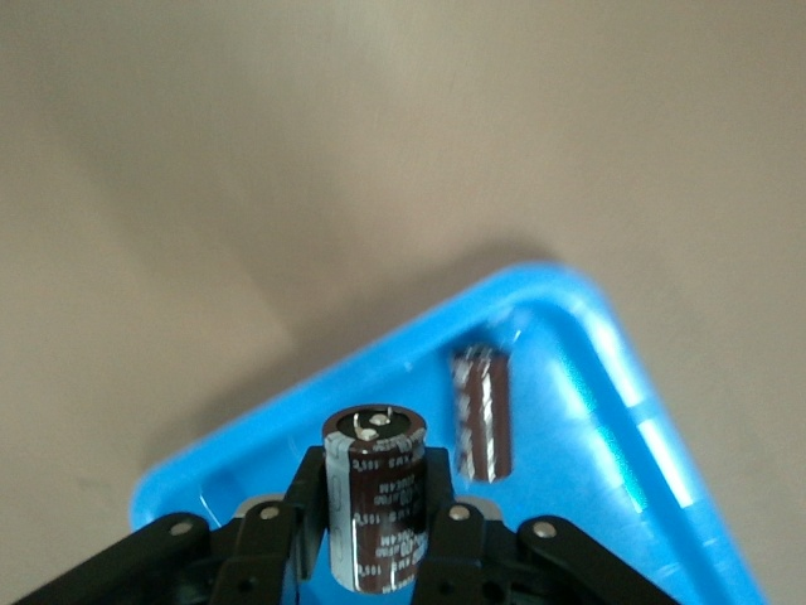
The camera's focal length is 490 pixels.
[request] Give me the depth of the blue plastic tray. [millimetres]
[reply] roughly 254 millimeters
